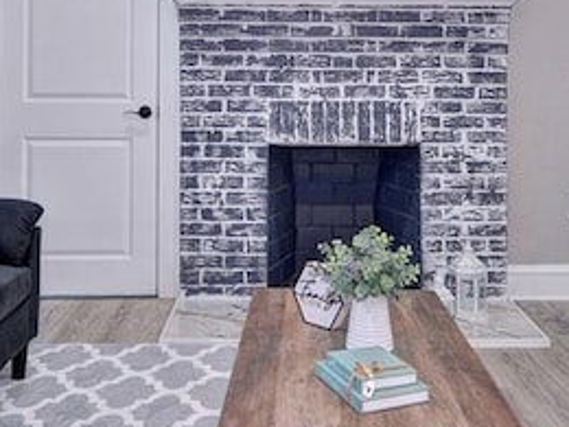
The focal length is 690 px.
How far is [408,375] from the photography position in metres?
1.45

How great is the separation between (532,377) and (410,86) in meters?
1.51

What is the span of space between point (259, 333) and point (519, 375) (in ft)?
4.47

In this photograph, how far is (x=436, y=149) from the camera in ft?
11.5

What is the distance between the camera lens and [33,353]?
289 cm

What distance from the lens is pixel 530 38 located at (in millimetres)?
3597

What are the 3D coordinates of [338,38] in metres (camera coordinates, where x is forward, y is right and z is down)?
(3.42, 0.27, -0.89)

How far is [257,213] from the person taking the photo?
352 centimetres

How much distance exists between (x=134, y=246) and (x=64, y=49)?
1102 mm

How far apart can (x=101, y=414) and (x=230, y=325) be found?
3.18ft

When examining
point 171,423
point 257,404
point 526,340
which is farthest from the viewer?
point 526,340

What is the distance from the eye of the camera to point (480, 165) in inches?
139

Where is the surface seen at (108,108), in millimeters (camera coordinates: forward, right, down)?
(3560, -926, -558)

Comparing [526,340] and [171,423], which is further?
[526,340]

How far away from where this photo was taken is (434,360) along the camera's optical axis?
168 centimetres

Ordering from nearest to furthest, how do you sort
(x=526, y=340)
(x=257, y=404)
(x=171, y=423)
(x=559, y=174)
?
1. (x=257, y=404)
2. (x=171, y=423)
3. (x=526, y=340)
4. (x=559, y=174)

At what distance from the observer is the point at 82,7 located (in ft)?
11.5

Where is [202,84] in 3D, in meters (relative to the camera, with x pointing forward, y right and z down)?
(3.45, -0.42, -0.66)

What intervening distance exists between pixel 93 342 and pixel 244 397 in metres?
1.76

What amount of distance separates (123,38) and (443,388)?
267 centimetres

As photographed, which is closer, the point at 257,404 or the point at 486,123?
the point at 257,404

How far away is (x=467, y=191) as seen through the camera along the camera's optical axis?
3531 millimetres

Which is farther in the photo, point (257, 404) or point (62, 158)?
point (62, 158)
